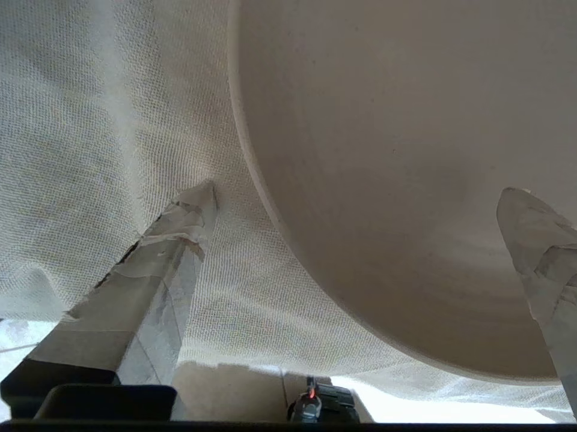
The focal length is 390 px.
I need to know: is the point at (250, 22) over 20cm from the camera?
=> No
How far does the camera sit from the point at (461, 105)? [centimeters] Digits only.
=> 13.7
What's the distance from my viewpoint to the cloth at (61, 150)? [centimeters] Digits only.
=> 12.6
